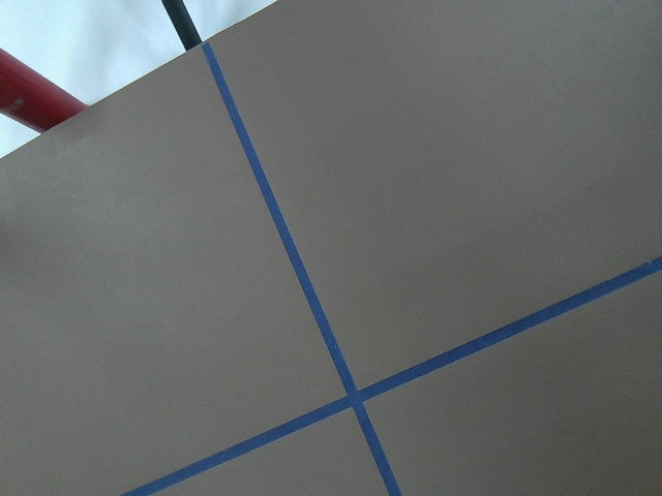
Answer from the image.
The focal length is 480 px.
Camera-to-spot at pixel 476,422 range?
397 mm
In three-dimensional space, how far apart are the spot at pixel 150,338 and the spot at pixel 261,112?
251 mm
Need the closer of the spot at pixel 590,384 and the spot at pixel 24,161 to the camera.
the spot at pixel 590,384
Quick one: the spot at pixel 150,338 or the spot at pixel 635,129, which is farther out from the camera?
the spot at pixel 150,338
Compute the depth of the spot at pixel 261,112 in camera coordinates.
488 mm
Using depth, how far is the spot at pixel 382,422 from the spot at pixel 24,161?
480 mm
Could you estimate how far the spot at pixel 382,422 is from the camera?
413 mm
